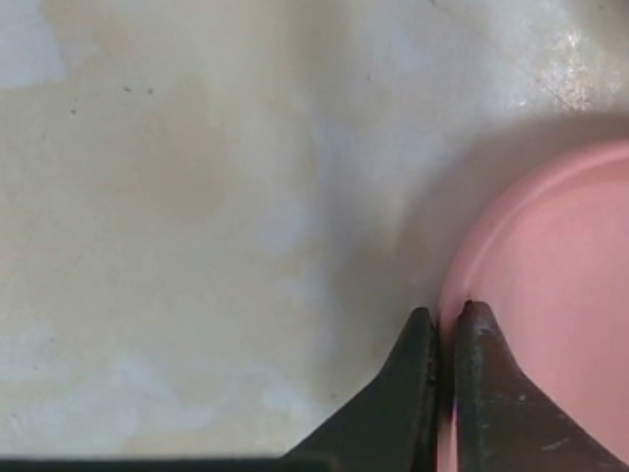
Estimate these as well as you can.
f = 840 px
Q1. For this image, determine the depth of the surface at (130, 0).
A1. I'd estimate 13.1 cm.

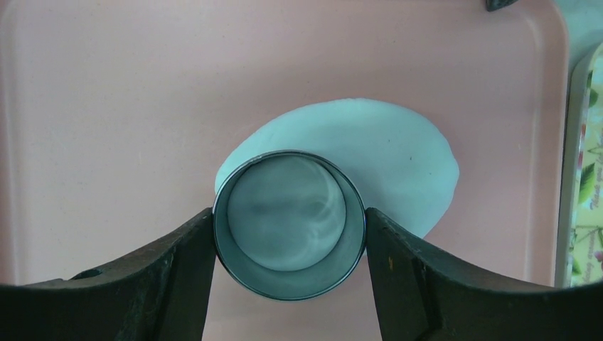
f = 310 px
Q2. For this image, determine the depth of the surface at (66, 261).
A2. I'd estimate 16.5 cm.

